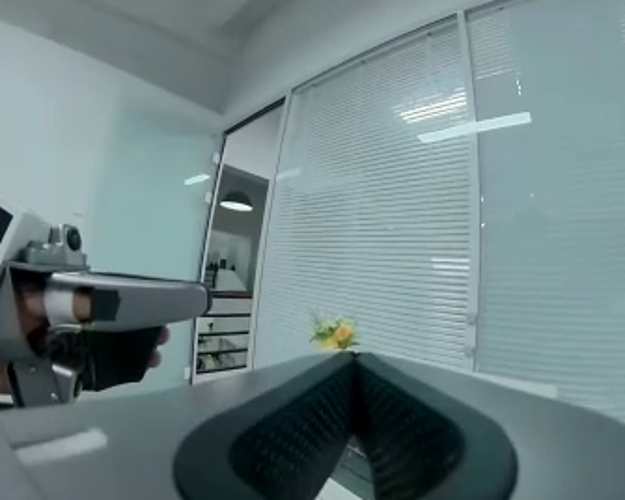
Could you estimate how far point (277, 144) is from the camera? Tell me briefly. Point (277, 144) lies at roughly 5.2 feet from the camera.
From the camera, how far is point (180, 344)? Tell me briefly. Looking through the camera, point (180, 344) is about 7.0 feet away.
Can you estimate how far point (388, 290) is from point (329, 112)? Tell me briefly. Point (329, 112) and point (388, 290) are 3.1 feet apart.
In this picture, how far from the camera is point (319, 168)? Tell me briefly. Along the camera's viewing axis, point (319, 168) is 4.4 feet out.
